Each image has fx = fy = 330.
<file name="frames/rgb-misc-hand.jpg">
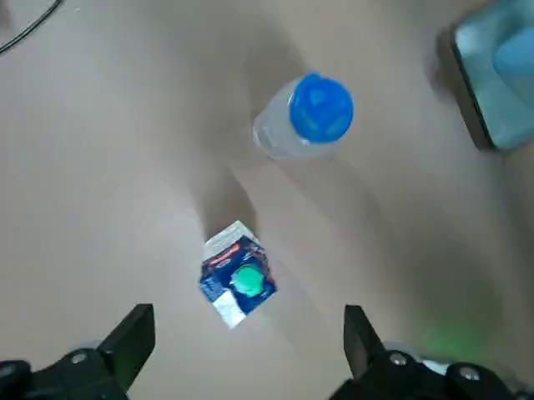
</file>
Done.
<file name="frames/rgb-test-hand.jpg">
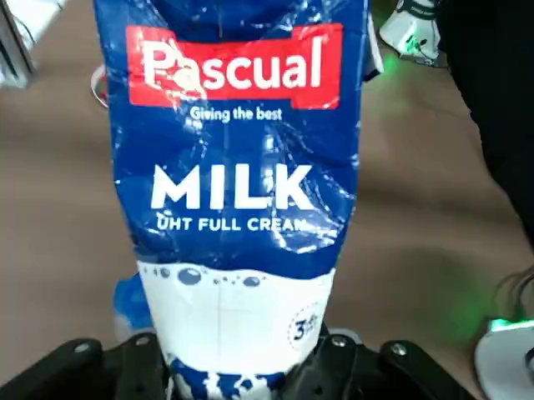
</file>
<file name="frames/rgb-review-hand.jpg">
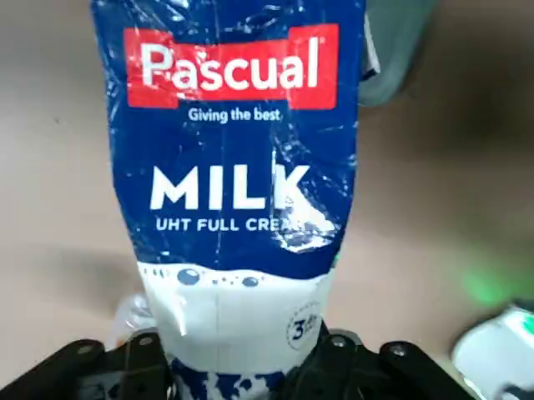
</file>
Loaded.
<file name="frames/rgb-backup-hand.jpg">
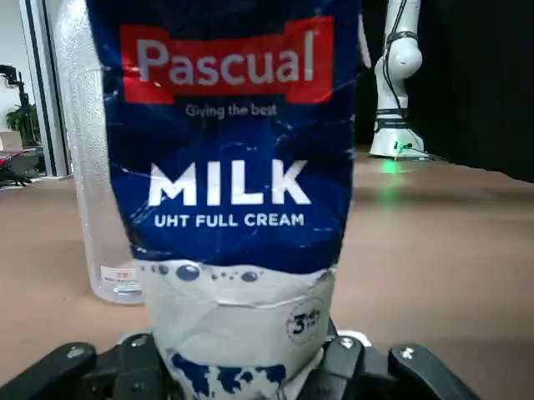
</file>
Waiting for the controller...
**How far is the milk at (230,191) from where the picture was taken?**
Approximately 7.4 centimeters.

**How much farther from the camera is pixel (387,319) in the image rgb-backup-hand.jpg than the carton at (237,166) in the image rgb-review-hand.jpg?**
17.3 centimeters.

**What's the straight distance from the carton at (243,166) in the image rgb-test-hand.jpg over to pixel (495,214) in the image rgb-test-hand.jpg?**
Approximately 90.3 centimeters.

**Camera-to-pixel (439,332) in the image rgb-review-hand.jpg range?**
Approximately 57.0 centimeters.

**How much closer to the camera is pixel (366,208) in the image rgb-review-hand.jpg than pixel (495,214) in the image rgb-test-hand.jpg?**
34.3 centimeters.

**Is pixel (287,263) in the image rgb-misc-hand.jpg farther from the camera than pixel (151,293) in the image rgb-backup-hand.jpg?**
Yes.

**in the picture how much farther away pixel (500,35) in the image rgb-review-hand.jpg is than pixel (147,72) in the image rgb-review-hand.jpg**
Approximately 29.3 centimeters.

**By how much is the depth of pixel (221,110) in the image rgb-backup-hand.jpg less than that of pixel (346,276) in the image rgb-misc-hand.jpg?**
53.6 centimeters.

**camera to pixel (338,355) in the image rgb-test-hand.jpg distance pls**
Approximately 9.9 centimeters.

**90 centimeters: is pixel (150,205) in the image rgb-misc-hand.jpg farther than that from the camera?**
No.

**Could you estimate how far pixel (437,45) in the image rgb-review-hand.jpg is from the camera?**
Approximately 36.0 centimeters.

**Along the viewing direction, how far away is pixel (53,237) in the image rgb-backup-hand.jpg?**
Approximately 40.5 centimeters.

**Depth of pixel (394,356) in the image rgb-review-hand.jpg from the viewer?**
Approximately 9.7 centimeters.

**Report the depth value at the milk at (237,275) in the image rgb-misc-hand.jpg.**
Approximately 37.0 centimeters.

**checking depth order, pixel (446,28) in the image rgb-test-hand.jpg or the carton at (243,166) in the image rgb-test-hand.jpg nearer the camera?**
The carton at (243,166) in the image rgb-test-hand.jpg.

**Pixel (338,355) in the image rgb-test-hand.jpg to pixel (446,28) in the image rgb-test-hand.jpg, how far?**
Approximately 130.4 centimeters.

